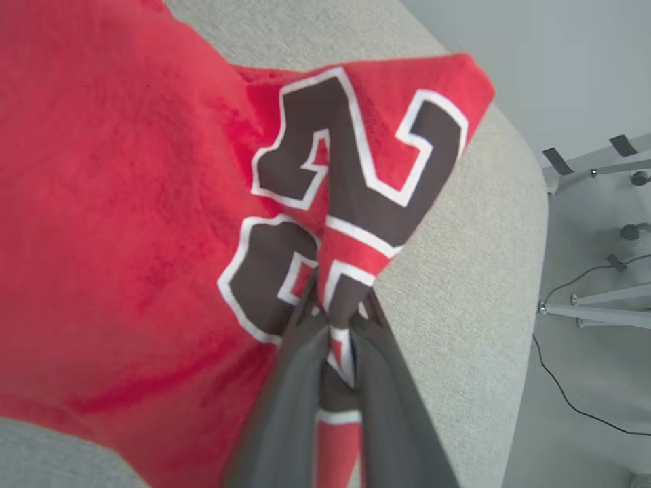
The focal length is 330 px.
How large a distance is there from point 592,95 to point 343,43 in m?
0.41

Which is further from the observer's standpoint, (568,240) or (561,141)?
(568,240)

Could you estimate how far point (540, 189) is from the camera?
0.38m

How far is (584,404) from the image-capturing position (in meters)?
1.15

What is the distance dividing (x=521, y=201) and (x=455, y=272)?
14.4cm

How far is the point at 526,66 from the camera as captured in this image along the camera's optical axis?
17.82 inches

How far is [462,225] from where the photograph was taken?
0.28 m

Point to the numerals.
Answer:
(359, 162)

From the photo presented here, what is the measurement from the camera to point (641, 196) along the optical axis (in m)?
1.74

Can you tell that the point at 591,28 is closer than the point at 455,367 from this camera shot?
No

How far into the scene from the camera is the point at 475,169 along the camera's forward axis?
0.31 meters

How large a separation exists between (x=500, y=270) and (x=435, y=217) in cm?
9.7

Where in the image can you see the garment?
[62, 202]

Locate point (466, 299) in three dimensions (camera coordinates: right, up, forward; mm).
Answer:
(117, -46, 277)

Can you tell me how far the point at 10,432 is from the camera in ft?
0.44

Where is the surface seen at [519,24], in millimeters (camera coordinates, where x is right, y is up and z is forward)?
(246, 279, 412)

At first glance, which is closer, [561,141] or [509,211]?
[509,211]

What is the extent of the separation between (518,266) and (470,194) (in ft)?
0.31

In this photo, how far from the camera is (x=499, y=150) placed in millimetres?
338
